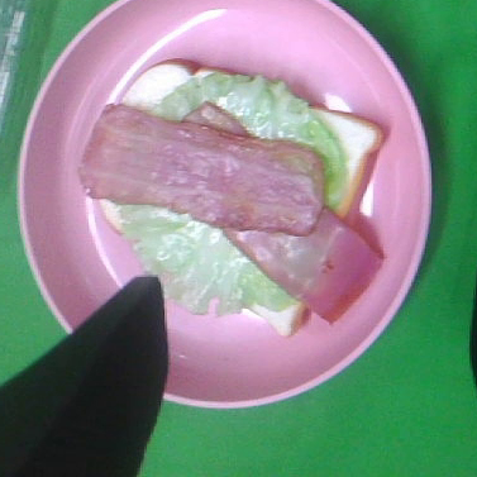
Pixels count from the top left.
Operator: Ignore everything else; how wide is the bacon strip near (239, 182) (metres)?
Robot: 0.044 m, roughly.
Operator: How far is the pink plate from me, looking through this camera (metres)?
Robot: Its depth is about 0.329 m.
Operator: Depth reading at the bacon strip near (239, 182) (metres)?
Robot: About 0.299 m.
